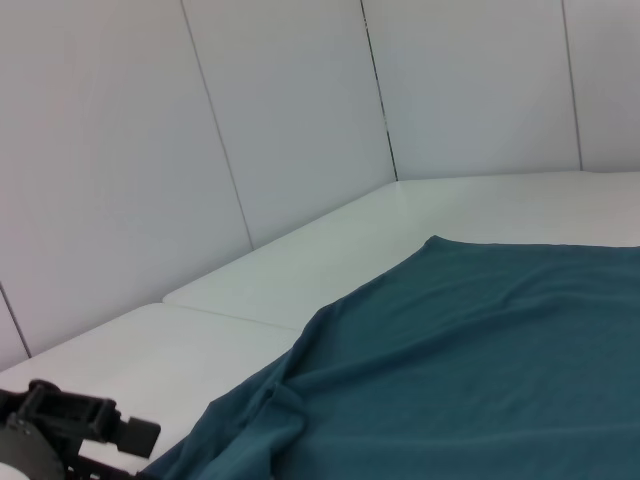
Question: The spot at pixel <319, 344> is how far from the camera?
Answer: 0.611 meters

Question: Camera-to-spot at pixel <457, 161> range?
Answer: 1.144 meters

Question: So which is further, the spot at pixel <442, 97> or the spot at pixel <619, 141>?
Answer: the spot at pixel <442, 97>

Question: Depth estimate for the spot at pixel <122, 303>, please.
Answer: 0.894 meters

Question: The spot at pixel <431, 454> closer than the spot at pixel <243, 228>? (yes/no)
Answer: yes

